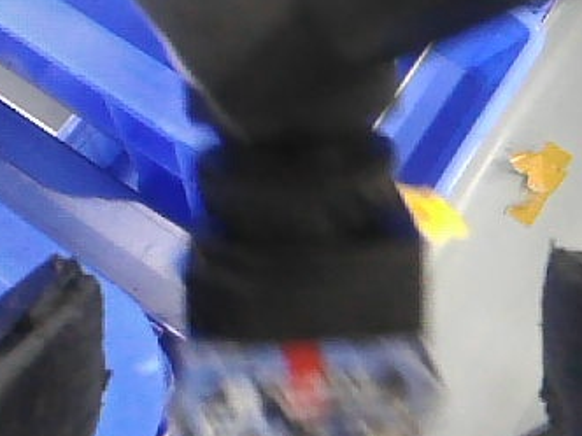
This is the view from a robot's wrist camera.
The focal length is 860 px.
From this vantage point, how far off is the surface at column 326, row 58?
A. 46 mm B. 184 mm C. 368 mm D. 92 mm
D
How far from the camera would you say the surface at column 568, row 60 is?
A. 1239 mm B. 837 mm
A
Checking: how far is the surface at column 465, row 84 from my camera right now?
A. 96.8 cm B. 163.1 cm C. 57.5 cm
A
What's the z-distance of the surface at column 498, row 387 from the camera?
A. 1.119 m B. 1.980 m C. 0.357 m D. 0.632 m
A
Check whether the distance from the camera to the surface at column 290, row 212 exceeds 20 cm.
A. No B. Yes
A
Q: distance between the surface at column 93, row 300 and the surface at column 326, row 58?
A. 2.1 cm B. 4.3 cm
B
